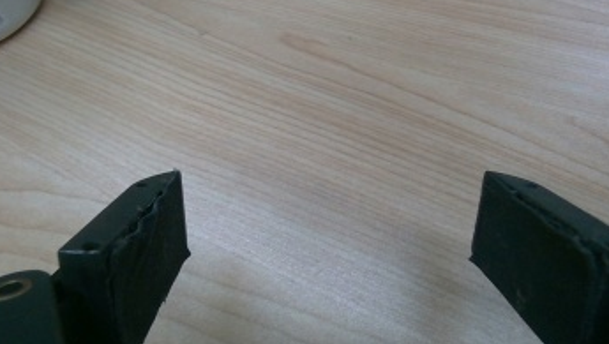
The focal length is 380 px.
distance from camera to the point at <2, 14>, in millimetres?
Approximately 163mm.
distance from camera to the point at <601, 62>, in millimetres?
Approximately 155mm.
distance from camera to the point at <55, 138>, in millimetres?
Approximately 149mm.
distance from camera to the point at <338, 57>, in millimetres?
Approximately 161mm.
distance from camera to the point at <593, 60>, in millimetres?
Approximately 155mm.
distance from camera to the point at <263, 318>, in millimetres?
Approximately 118mm.
